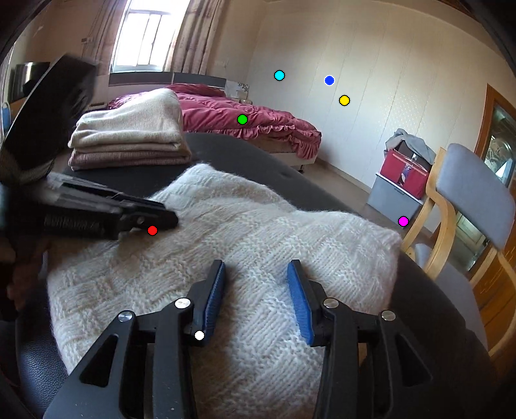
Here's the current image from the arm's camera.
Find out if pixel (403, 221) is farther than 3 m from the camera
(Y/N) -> N
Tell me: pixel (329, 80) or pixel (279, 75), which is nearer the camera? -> pixel (329, 80)
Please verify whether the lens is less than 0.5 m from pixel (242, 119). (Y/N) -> N
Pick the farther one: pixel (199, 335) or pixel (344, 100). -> pixel (344, 100)
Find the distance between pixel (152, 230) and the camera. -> 0.13 m
